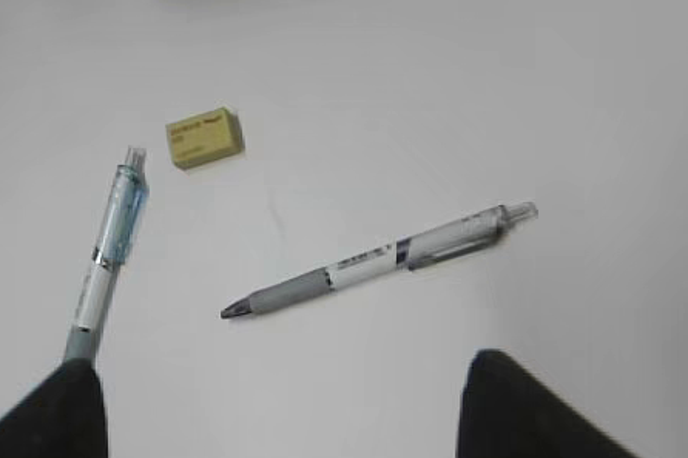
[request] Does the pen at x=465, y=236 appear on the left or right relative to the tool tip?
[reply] right
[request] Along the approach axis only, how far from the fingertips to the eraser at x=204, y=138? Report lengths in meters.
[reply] 0.253
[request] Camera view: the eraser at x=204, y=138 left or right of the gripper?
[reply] left
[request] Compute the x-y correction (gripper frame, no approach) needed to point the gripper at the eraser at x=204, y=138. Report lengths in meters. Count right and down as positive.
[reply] (-0.033, 0.025)
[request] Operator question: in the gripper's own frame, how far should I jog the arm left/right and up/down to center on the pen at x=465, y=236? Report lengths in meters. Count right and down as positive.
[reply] (0.082, 0.055)
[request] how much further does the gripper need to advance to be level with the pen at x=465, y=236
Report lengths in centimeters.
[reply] 19.9
